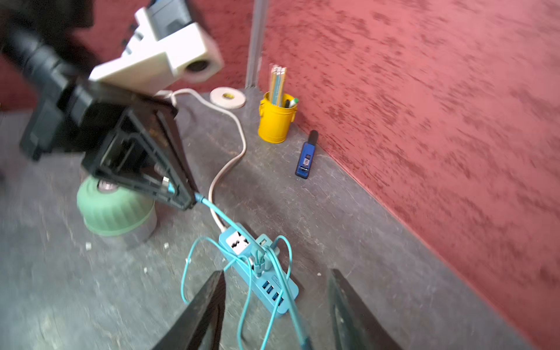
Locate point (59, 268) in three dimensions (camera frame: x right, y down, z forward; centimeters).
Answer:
(-32.5, 13.6, 29.3)

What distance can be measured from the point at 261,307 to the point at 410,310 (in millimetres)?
287

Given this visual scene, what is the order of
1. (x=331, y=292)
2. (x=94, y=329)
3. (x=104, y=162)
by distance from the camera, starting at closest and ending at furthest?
1. (x=331, y=292)
2. (x=104, y=162)
3. (x=94, y=329)

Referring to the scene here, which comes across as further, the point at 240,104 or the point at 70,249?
the point at 240,104

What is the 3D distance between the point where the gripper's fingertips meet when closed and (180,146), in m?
0.14

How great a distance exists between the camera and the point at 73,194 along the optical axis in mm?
369

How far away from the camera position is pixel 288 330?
30.9cm

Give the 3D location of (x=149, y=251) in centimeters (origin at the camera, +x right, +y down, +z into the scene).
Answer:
(-21.8, 12.7, 33.6)

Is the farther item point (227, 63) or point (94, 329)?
point (227, 63)

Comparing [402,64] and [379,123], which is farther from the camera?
[379,123]

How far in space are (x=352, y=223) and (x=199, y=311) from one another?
1.517ft

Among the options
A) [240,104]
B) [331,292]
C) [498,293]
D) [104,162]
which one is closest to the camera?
[331,292]

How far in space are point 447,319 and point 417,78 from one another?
0.46 meters

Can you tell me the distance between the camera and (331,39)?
1.778ft

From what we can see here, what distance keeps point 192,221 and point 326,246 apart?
0.925 ft

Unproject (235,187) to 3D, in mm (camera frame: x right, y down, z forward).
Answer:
(-98, 36, 466)

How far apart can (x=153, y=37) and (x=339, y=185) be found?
513 mm

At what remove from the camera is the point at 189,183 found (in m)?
0.16

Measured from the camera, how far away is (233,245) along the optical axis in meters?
0.34

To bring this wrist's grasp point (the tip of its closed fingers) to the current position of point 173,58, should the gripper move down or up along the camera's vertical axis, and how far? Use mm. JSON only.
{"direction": "up", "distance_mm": 125}

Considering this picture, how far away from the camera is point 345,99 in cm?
56.2

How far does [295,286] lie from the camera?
1.064 ft

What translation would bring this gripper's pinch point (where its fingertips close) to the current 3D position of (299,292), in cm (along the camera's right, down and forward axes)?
(4.0, 15.0, 25.3)

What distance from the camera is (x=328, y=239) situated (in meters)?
0.43

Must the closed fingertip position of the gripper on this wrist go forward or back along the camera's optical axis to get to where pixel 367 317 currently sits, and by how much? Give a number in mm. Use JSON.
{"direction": "back", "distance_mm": 29}

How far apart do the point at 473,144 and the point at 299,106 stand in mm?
479

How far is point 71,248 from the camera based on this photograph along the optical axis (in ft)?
1.03
